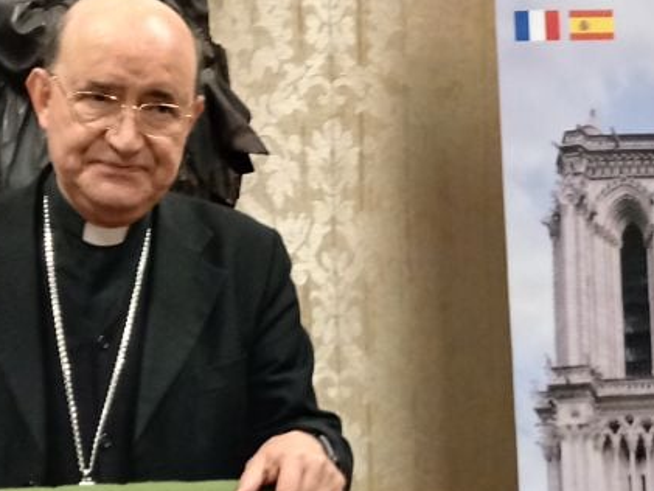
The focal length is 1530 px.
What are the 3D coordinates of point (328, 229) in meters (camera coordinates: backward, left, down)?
(-3.09, 0.00, -0.03)

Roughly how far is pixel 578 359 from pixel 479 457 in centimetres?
48

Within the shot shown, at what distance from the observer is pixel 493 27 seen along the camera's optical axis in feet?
10.6

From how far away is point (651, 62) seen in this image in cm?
282

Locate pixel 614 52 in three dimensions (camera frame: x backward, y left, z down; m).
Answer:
(-2.80, -0.53, -0.35)

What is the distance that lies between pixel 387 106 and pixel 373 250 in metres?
0.30

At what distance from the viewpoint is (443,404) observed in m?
3.14

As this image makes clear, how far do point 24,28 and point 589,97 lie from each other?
1.03 m

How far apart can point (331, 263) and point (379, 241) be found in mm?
112

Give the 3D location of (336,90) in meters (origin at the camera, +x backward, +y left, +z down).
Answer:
(-3.10, -0.02, -0.31)

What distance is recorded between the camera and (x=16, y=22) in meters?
2.46

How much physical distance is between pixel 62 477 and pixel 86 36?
49cm

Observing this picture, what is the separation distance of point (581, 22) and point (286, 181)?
0.67 meters

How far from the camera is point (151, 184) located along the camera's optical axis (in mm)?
1659

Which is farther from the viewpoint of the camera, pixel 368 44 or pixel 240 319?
pixel 368 44

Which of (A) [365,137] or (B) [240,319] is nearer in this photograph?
(B) [240,319]

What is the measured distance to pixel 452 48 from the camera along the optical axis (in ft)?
10.4

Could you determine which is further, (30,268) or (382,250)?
(382,250)

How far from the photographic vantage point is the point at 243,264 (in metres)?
1.78

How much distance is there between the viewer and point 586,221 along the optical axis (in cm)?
278

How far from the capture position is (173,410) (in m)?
1.71
